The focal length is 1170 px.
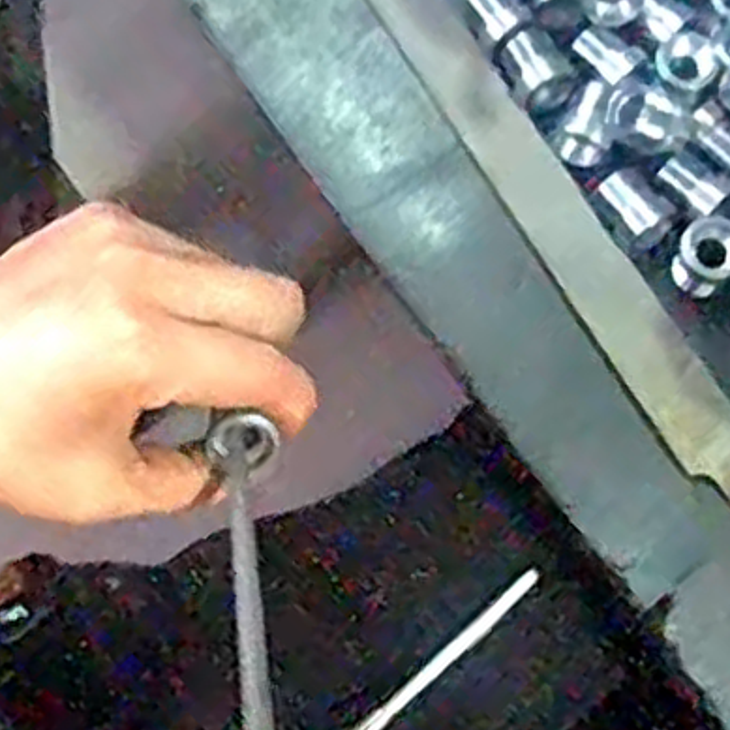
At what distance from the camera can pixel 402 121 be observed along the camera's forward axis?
405 mm

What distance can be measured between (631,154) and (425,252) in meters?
0.07

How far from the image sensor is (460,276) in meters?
0.39

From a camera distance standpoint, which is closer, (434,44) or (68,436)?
(68,436)

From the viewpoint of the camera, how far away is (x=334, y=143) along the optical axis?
1.329 ft

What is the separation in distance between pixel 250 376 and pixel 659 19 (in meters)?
0.19

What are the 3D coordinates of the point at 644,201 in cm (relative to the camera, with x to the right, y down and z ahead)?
(8.9, -5.2, 37.2)

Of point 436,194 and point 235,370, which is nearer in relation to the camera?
point 235,370

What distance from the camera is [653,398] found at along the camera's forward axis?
37.0cm

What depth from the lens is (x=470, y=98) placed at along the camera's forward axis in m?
0.40

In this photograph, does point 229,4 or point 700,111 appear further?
point 229,4

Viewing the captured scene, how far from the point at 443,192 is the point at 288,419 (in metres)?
0.12

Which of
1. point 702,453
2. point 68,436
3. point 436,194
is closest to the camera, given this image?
point 68,436

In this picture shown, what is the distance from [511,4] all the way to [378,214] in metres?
0.08

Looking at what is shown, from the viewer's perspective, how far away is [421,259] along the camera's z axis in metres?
0.39

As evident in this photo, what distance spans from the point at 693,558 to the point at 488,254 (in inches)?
4.66

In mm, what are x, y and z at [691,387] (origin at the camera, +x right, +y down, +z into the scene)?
(104, 7, 370)

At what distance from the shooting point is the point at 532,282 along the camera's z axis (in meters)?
0.39

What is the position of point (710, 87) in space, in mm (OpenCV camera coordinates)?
(113, -91, 382)

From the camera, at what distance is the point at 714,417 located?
1.201ft

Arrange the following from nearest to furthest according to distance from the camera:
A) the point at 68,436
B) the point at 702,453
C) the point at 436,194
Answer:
the point at 68,436 < the point at 702,453 < the point at 436,194

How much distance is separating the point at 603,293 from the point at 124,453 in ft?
0.55

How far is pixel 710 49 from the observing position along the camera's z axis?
15.13 inches
